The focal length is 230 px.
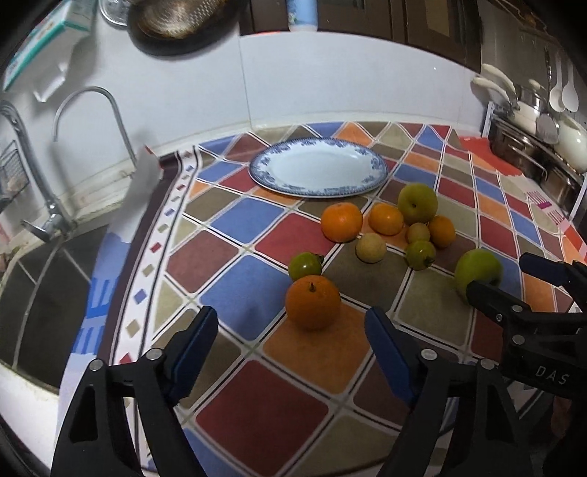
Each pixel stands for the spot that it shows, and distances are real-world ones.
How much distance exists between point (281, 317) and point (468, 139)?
28.37 inches

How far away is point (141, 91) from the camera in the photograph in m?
0.286

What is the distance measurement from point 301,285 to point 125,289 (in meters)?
0.200

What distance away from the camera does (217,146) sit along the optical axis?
0.389 meters

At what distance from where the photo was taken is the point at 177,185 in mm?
351

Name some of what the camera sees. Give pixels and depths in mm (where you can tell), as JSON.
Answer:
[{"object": "small green fruit", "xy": [304, 265], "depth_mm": 178}, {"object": "steel sink", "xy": [33, 293]}, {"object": "empty blue-rimmed white plate", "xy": [318, 169], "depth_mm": 337}, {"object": "rack", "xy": [488, 120]}, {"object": "orange", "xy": [313, 302], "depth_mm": 145}]

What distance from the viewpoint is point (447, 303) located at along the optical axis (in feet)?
0.530

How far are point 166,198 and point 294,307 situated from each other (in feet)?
0.983

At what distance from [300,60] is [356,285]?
41.8cm

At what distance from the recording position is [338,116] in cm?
41.6

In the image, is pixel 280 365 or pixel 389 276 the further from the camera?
pixel 389 276

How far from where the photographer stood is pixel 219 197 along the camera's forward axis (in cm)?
30.7

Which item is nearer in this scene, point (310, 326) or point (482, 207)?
point (310, 326)

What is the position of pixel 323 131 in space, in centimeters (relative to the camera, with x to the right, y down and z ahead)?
(6.5, -23.8, 40.9)

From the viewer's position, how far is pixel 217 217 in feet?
0.891

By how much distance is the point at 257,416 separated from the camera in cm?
11.8

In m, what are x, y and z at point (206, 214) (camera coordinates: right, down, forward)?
(-0.111, -0.046, 0.279)

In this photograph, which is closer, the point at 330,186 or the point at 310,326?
the point at 310,326
